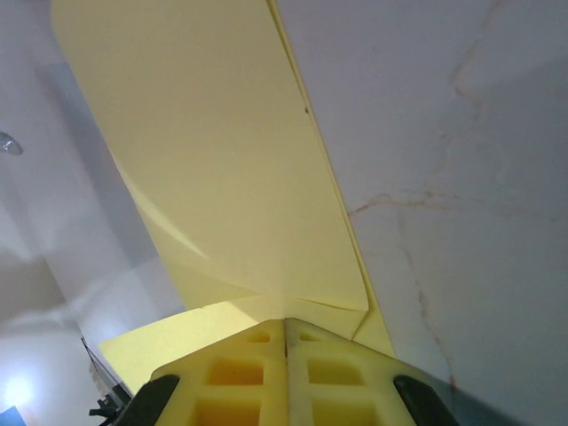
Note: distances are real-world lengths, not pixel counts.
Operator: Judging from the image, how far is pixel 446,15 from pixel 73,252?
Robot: roughly 376 millimetres
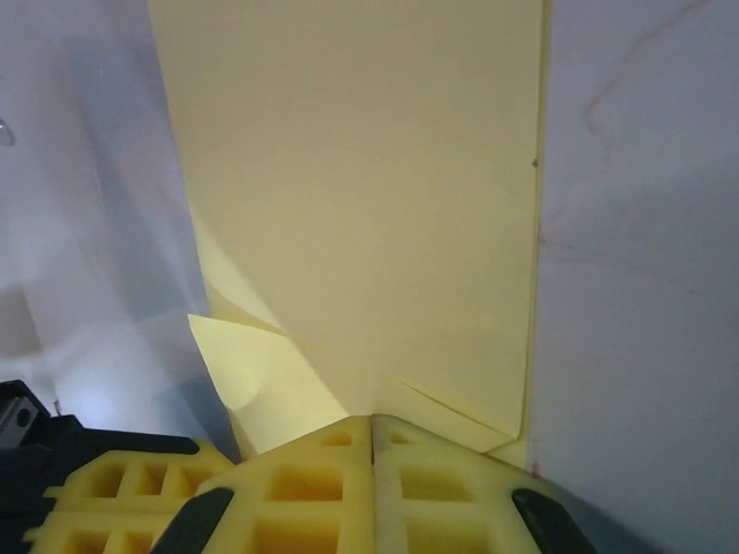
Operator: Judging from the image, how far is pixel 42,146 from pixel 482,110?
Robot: roughly 304 millimetres
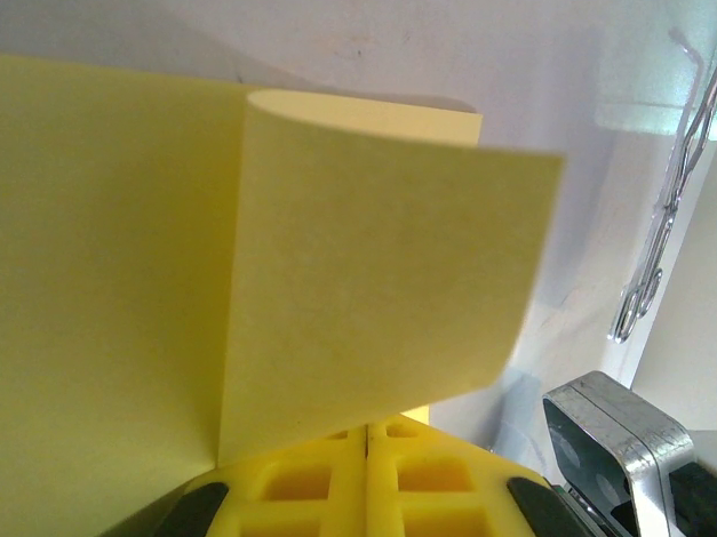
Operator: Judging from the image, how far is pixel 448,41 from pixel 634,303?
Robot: roughly 343 millimetres
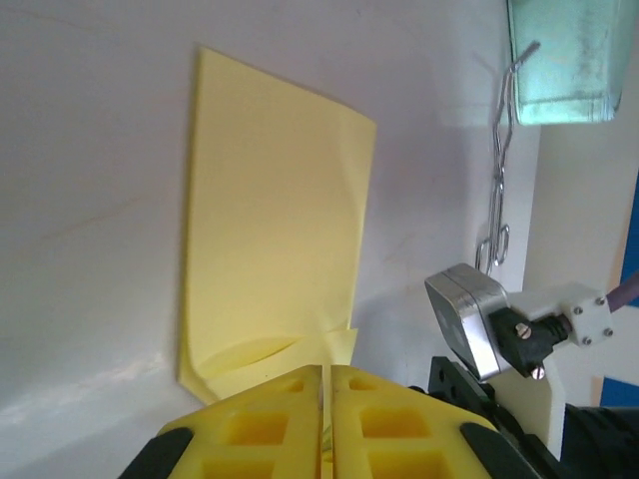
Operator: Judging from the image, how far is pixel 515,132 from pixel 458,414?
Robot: roughly 461 millimetres
